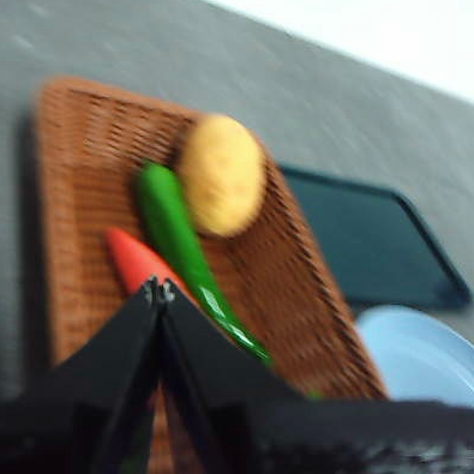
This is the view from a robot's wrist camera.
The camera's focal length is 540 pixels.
> How far should the end effector advance along its axis to be level with the long smooth green vegetable near [180, 240] (centimeters)? Roughly is fine. Just the number.
20
> Which side would I find the long smooth green vegetable near [180, 240] on relative to my fingers, left or right?
right
